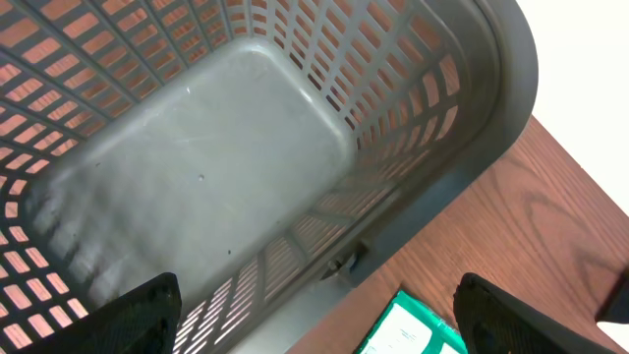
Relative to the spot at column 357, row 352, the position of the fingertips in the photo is higher.
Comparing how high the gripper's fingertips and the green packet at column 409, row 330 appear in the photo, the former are higher.
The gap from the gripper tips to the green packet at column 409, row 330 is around 37.2 cm.
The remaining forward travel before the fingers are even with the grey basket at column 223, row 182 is 29.1 cm.
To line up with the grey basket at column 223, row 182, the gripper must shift left.
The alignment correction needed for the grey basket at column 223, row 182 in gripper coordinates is 11.8 cm to the left and 11.2 cm down.
